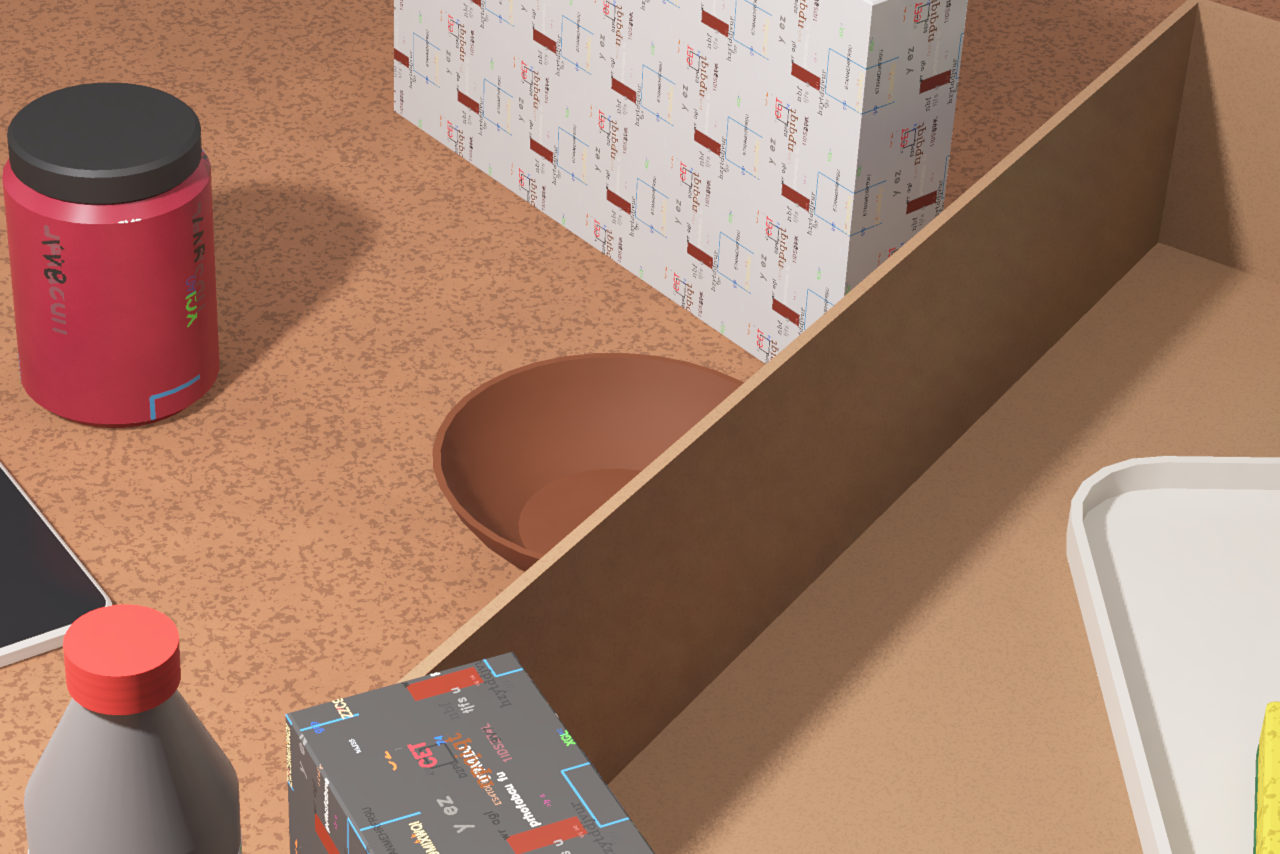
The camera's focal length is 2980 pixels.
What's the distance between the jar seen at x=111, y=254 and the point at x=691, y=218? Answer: Looks like 0.8 feet.
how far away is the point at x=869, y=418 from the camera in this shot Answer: 3.6 feet, roughly.
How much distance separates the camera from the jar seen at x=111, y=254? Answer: Depth: 3.6 feet.
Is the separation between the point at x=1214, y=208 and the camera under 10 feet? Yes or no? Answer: yes
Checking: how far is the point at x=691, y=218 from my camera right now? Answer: Approximately 4.0 feet.
